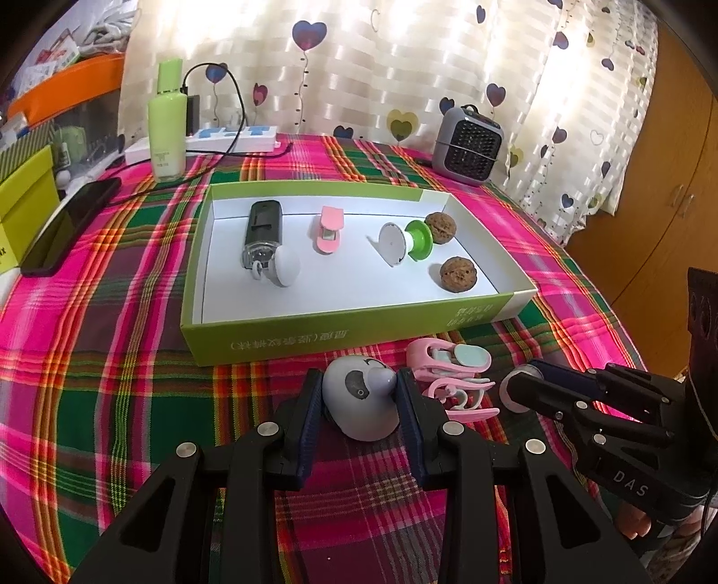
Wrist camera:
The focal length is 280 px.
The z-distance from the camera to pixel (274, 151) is 0.362 m.
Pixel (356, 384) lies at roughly 0.112 m from the camera.
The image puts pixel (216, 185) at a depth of 0.190 m.
